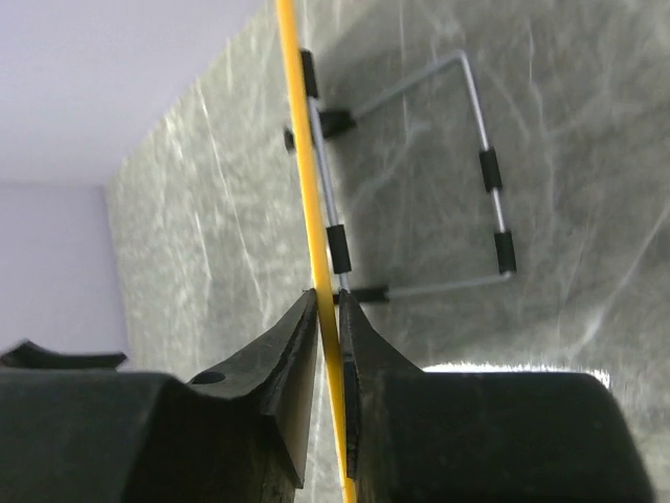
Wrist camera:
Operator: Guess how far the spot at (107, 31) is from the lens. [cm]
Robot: 43.2
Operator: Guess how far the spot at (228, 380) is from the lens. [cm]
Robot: 7.2
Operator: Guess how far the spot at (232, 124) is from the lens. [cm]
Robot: 49.1
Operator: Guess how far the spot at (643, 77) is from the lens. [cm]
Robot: 20.2
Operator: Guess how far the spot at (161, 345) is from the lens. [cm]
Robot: 76.1
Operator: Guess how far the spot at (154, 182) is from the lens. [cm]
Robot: 69.9
